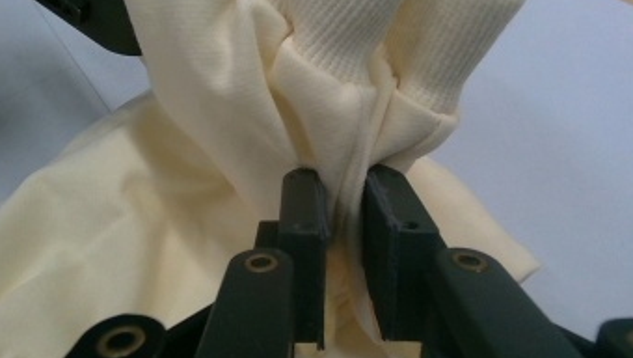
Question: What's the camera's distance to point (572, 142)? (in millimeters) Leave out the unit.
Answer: 205

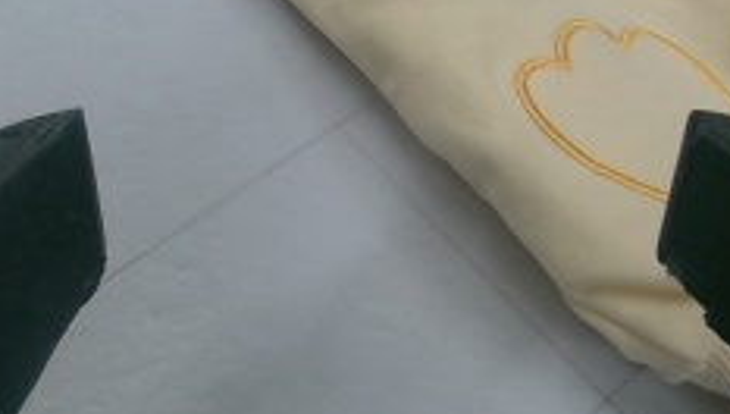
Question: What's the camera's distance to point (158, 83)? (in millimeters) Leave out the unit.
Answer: 184

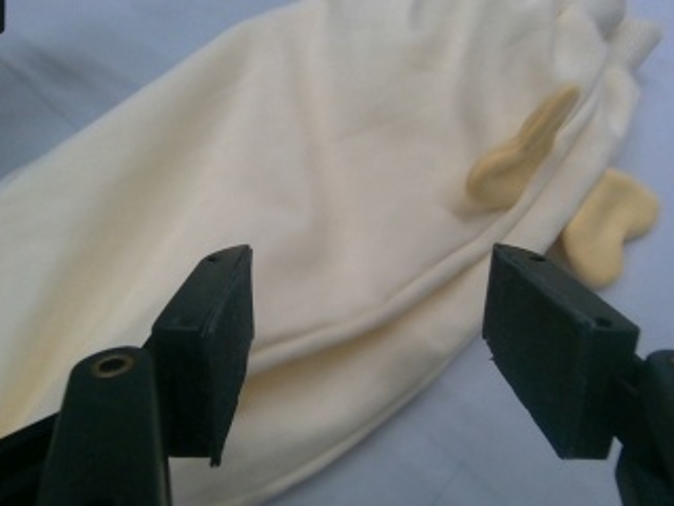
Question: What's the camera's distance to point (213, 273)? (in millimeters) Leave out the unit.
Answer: 85

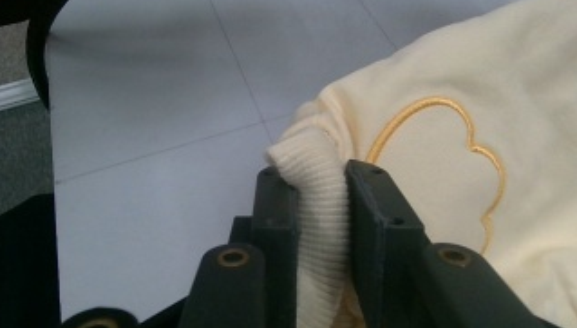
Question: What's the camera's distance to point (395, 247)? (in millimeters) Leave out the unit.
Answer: 75

